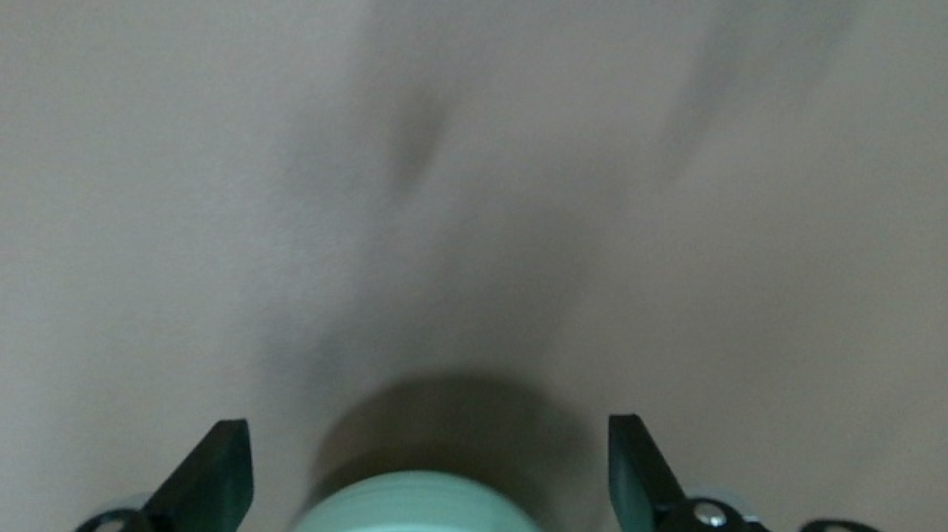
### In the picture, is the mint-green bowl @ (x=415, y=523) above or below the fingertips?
Below.

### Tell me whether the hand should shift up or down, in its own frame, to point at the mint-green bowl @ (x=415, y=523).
Down.

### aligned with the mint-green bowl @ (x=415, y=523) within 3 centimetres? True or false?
false

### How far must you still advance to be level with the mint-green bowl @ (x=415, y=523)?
Roughly 4.4 centimetres.

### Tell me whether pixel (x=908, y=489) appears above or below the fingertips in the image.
Below.

